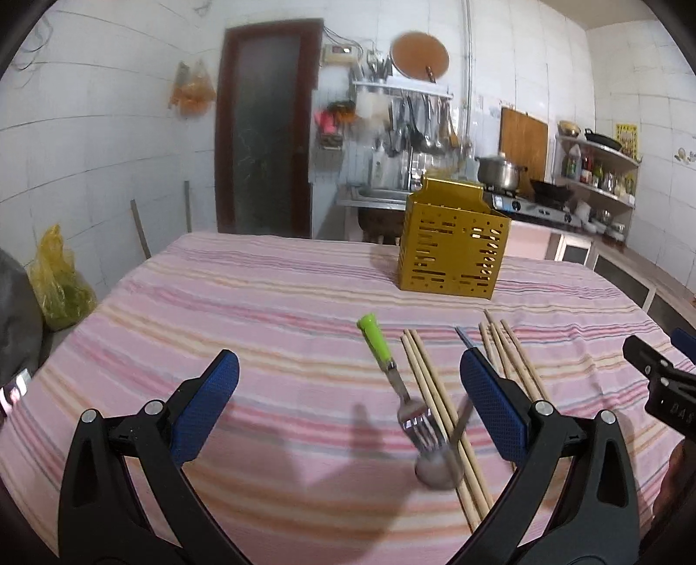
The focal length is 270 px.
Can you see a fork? yes
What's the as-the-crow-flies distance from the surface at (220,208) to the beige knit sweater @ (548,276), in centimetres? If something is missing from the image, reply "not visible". not visible
